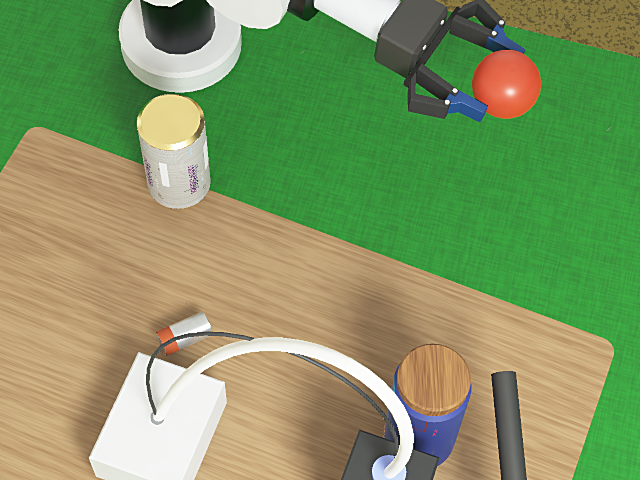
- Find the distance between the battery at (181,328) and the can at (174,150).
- 0.6 feet
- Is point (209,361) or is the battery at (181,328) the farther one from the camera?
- the battery at (181,328)
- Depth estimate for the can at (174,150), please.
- 4.2 feet
